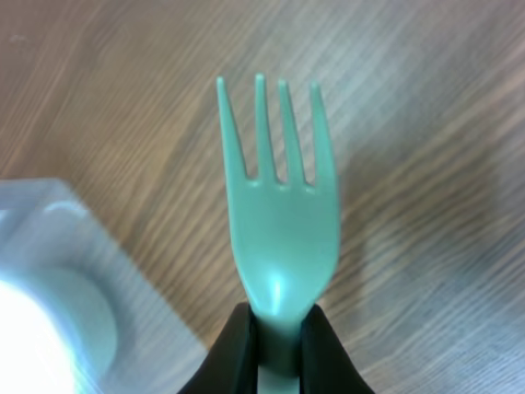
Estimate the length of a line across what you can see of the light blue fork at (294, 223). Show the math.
Physical size ≈ 2.6 cm
Edge pixels: (231, 229), (339, 219)
Size in the image = √((339 - 231)² + (229 - 219)²) = 108 px
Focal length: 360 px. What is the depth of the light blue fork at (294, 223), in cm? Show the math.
Depth = focal length × physical size / size in the image = 360 × 2.6 / 108 = 8.7 cm
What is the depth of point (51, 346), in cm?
22.6
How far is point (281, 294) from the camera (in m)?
0.080
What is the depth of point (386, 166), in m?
0.217
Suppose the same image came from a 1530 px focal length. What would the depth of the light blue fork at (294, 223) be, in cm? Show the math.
Depth = focal length × physical size / size in the image = 1530 × 2.6 / 108 = 36.8 cm
